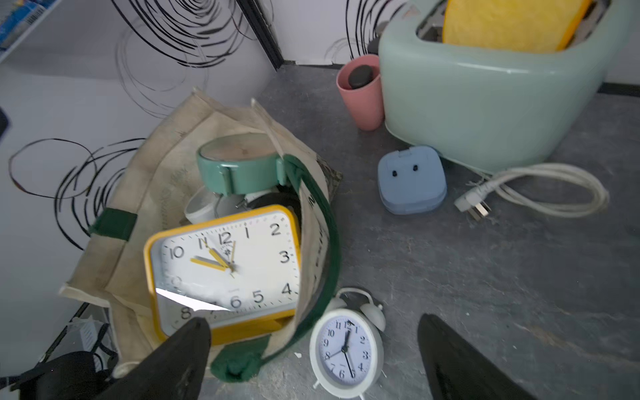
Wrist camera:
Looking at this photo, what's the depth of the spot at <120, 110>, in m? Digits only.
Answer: 0.498
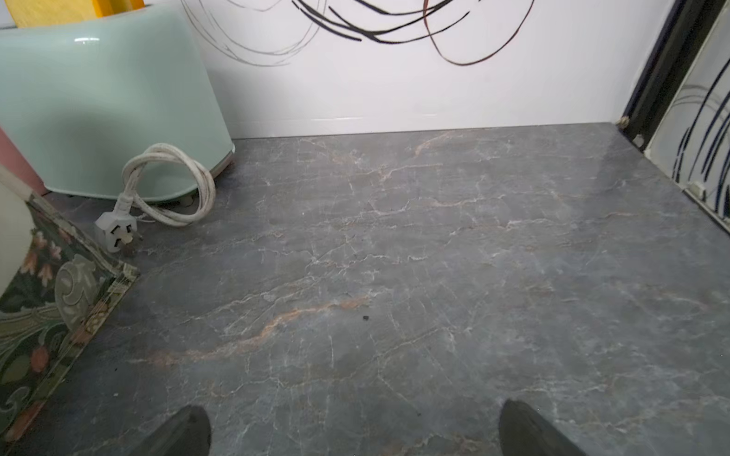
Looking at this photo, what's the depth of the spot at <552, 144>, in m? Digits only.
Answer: 0.374
